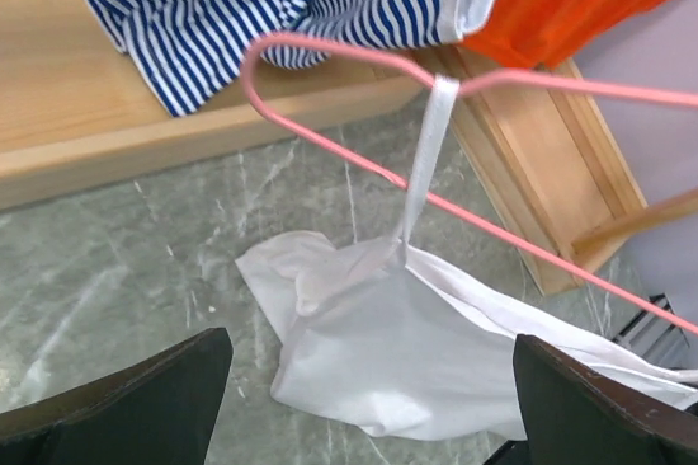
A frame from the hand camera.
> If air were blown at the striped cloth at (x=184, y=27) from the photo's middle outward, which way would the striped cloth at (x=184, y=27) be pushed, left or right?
left
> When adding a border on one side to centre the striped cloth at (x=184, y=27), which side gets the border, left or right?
left
